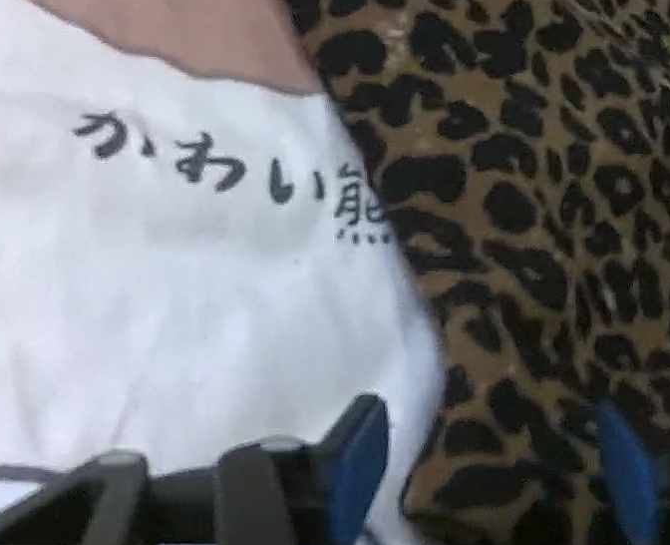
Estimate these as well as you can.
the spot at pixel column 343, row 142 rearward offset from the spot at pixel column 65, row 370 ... 6 cm.
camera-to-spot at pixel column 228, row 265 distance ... 19 cm.
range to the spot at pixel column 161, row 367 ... 17 cm.
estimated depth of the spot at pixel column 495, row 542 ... 16 cm.
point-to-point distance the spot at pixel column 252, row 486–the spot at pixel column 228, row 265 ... 10 cm.
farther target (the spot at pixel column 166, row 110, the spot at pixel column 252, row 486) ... The spot at pixel column 166, row 110.
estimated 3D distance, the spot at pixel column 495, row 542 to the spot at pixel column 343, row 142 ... 12 cm.
